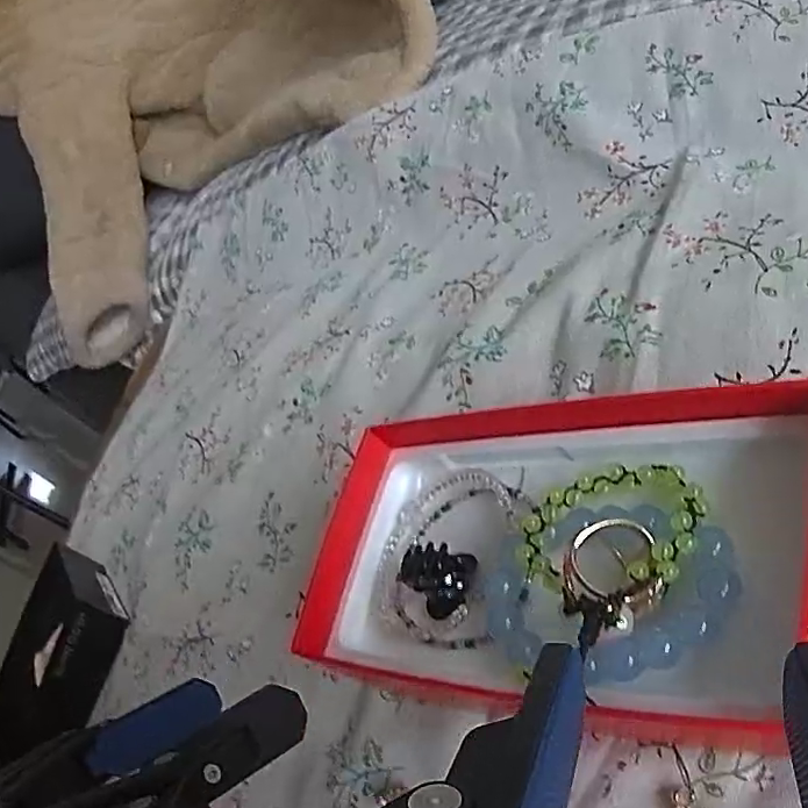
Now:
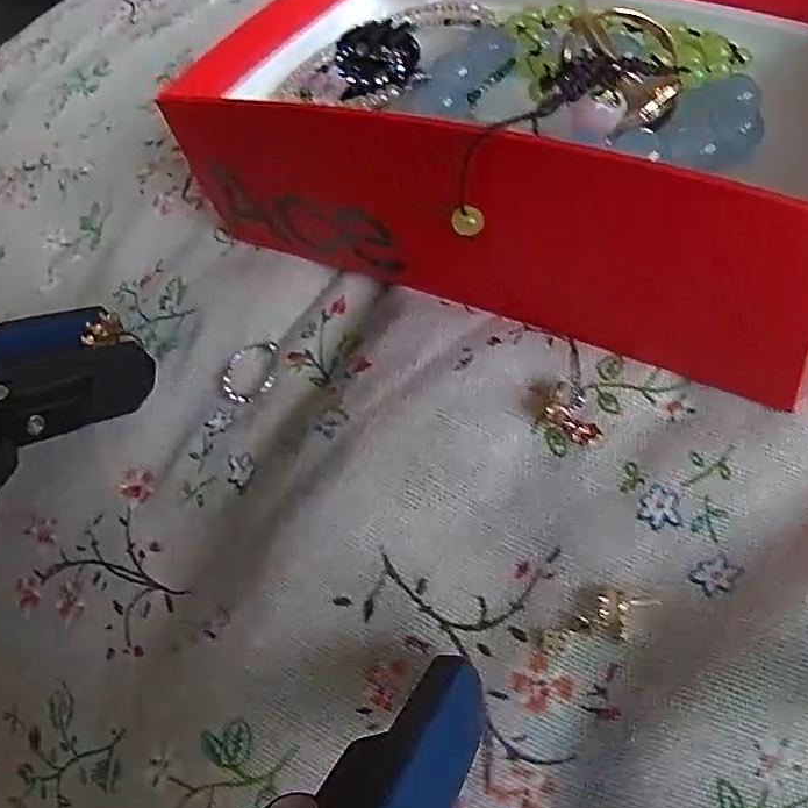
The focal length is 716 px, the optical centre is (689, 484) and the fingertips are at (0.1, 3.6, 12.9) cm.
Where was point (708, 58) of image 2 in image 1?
[674, 539]
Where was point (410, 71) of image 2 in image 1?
[468, 589]
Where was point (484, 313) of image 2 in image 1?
[607, 738]
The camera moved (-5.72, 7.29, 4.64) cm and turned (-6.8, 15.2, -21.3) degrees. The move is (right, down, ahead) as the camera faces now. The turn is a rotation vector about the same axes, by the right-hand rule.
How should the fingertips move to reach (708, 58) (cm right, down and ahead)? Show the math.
In image 1: (674, 539)
Lens distortion: too large to triangulate
Estimated depth ~ 13.8 cm
Right of the camera ~ 0.4 cm
Down from the camera ~ -9.4 cm
Offset = (right, down, depth) - fingertips = (0.4, -9.4, 13.8) - (0.1, 3.6, 12.9) = (0.3, -13.0, 0.9) cm
Between the fingers? no
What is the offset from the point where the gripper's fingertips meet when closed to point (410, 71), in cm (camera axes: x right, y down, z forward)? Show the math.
In image 1: (468, 589)
Lens distortion: too large to triangulate
Estimated depth ~ 15.0 cm
Right of the camera ~ -7.1 cm
Down from the camera ~ -10.5 cm
Offset = (right, down, depth) - fingertips = (-7.1, -10.5, 15.0) - (0.1, 3.6, 12.9) = (-7.2, -14.1, 2.1) cm
Between the fingers? no
